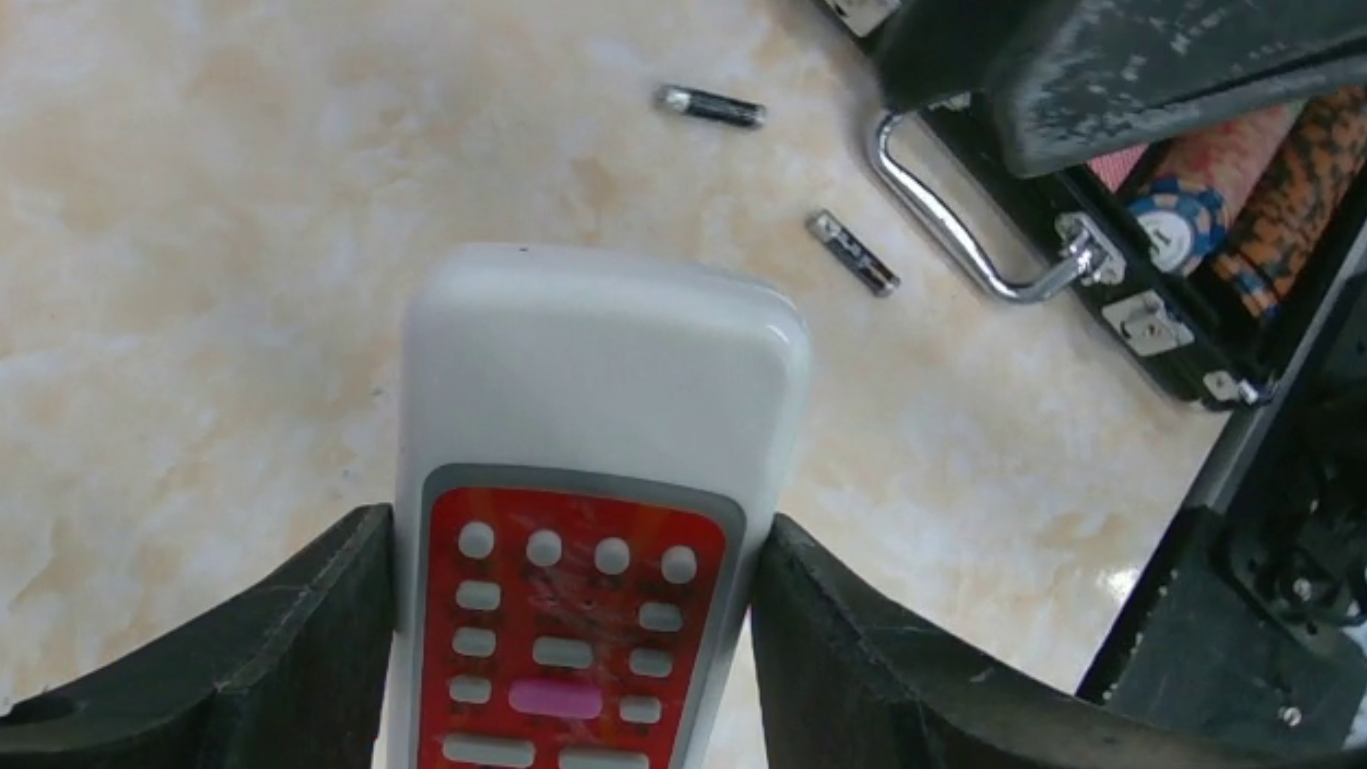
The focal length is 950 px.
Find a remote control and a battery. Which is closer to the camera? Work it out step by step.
Remote control: at (608, 368), depth ≈ 11.8 cm
Battery: at (833, 232), depth ≈ 36.5 cm
Compare the depths: 11.8 < 36.5
Closer: remote control
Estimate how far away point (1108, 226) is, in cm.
37.3
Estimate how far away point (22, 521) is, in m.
0.265
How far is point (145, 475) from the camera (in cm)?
27.7
